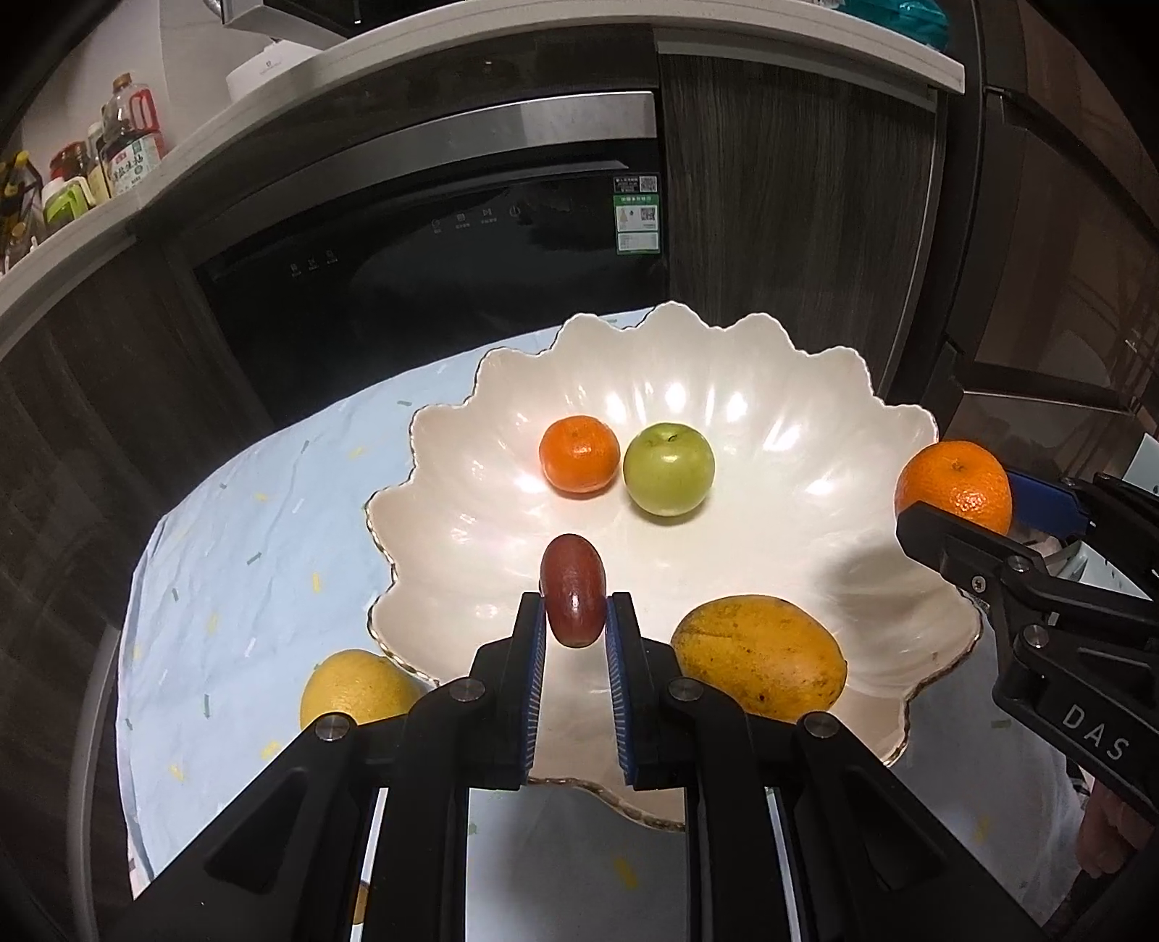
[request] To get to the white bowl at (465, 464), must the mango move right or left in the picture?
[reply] left
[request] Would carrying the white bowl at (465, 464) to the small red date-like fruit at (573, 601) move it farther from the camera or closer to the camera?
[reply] closer
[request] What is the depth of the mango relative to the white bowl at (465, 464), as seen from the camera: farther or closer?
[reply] closer
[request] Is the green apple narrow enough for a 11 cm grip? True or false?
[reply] true
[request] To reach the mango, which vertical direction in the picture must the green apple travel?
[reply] down
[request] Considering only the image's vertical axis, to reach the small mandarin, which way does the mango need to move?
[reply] up
